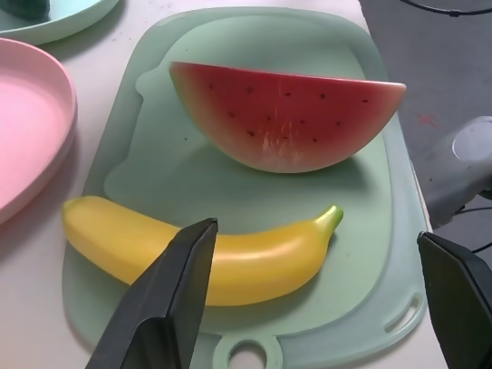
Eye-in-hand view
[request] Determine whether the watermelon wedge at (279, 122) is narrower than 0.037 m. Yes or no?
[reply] No
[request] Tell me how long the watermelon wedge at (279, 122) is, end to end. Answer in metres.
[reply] 0.112 m
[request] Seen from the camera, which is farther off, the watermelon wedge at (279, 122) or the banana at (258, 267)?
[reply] The watermelon wedge
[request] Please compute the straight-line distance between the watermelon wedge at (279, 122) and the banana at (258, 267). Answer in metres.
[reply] 0.088 m
